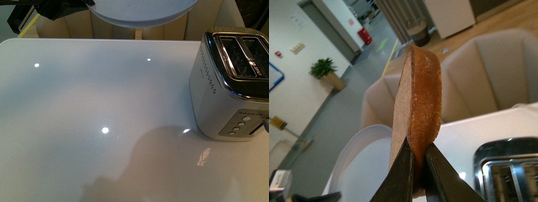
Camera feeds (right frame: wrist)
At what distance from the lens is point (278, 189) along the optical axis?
286 mm

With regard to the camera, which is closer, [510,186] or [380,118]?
[510,186]

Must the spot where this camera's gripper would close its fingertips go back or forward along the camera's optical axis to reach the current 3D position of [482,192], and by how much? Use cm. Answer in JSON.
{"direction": "forward", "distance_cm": 20.1}

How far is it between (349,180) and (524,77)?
73.4cm

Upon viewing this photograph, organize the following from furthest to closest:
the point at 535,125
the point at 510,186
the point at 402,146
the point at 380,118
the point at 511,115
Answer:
the point at 380,118 > the point at 511,115 > the point at 535,125 > the point at 510,186 > the point at 402,146

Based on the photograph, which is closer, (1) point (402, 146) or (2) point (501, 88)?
(1) point (402, 146)

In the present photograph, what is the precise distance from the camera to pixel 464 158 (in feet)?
1.830

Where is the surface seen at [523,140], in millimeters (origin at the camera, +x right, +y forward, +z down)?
(232, 320, 72)

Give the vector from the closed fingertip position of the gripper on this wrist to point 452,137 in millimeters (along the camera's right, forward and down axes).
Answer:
(179, 543, 112)

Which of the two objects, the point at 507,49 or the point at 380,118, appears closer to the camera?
the point at 507,49

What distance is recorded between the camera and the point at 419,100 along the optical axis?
0.084 meters

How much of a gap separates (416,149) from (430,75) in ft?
0.130

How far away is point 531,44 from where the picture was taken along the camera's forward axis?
615mm

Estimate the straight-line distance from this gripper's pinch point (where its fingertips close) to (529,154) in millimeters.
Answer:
302

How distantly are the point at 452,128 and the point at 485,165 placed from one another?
1.145 feet

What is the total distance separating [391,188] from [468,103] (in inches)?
30.50

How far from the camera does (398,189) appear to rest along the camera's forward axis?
0.200ft

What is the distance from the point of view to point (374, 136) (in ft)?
1.145

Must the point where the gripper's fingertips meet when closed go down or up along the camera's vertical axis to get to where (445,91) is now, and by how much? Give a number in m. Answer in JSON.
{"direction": "up", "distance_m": 0.072}

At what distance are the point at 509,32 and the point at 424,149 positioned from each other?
0.761 m

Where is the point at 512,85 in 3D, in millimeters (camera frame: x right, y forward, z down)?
(464, 706, -74)

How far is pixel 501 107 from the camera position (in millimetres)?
776

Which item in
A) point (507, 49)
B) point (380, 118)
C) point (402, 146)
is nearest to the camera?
point (402, 146)

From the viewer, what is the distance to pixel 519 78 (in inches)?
26.81

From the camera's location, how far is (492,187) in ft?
0.984

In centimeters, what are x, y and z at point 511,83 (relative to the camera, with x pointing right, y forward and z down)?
(45.7, 70.3, -8.2)

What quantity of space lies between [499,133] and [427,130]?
1.879 feet
